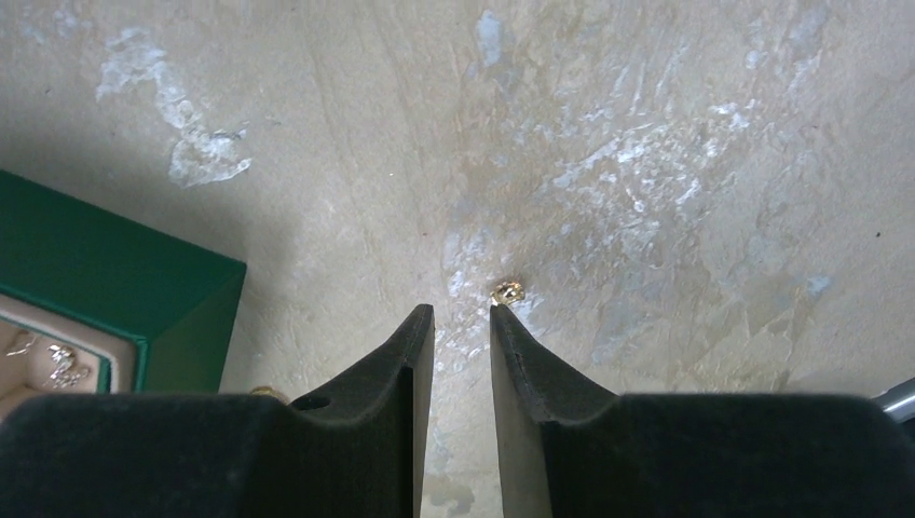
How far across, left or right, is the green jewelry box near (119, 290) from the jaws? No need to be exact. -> 11 cm left
